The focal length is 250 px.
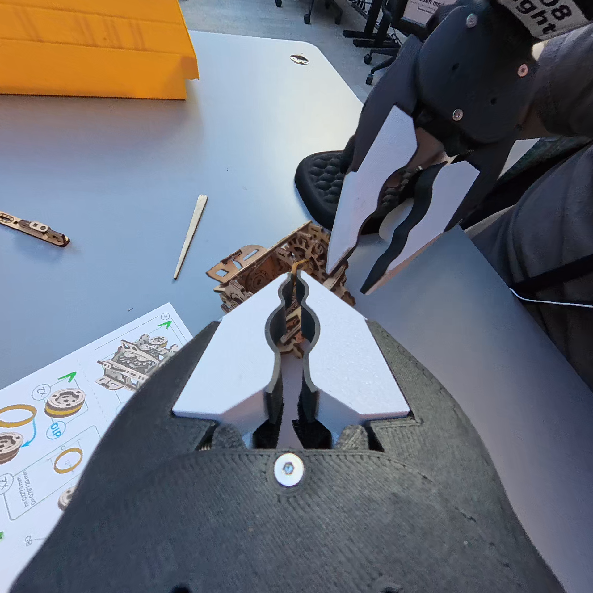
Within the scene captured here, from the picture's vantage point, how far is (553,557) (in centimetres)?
17.9

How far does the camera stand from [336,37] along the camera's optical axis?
2.463 metres

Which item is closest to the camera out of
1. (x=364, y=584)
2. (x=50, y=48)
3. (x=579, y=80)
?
(x=364, y=584)

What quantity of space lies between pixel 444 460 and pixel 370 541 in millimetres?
25

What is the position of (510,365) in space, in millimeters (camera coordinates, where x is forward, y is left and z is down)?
(247, -212, 69)

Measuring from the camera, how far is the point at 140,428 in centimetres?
6.1

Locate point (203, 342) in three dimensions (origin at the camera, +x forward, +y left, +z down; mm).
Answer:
(86, 32, 16)

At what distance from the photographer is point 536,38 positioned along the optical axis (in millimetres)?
133

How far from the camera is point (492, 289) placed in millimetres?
290

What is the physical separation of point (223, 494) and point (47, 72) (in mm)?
443

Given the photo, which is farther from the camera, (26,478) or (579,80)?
(579,80)

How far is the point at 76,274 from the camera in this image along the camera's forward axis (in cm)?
20.4

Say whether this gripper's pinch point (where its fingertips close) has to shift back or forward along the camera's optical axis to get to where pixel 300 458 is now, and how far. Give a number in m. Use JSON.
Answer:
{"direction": "back", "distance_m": 0.101}

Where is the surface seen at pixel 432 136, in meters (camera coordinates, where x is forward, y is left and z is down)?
(0.165, -0.090, -0.106)

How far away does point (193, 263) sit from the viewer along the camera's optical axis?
23.0 centimetres

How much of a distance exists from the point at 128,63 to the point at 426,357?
454mm

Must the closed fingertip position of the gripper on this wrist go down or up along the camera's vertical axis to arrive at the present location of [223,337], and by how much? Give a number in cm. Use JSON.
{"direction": "down", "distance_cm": 2.9}

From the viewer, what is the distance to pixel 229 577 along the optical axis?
1.50 inches

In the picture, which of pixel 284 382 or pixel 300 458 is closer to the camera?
pixel 300 458

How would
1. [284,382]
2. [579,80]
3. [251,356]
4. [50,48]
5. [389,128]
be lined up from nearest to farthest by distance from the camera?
1. [251,356]
2. [389,128]
3. [284,382]
4. [579,80]
5. [50,48]

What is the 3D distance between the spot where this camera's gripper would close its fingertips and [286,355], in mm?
85

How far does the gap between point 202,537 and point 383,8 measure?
3.523m

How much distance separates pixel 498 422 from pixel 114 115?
1.701 feet

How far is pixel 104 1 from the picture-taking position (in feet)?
0.781

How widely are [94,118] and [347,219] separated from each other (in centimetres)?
33.6

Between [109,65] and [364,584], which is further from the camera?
[109,65]

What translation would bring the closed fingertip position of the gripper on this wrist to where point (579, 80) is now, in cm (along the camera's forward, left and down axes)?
(8.1, -26.6, -18.9)
